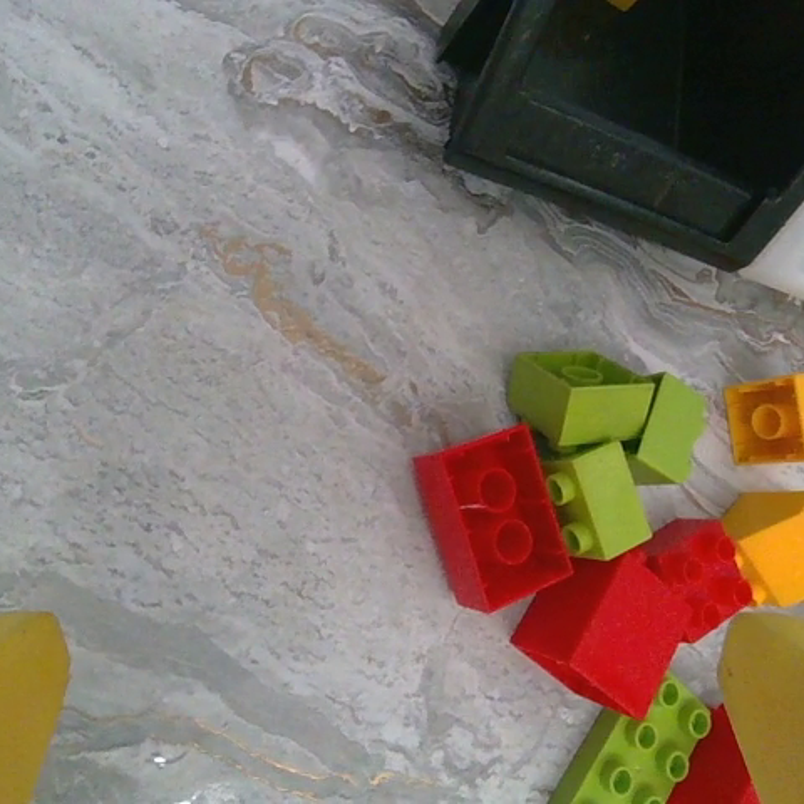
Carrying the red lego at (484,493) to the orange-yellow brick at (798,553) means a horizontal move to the right in the frame.
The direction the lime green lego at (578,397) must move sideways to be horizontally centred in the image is left.
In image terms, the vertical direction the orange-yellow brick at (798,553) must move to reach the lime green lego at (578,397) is up.
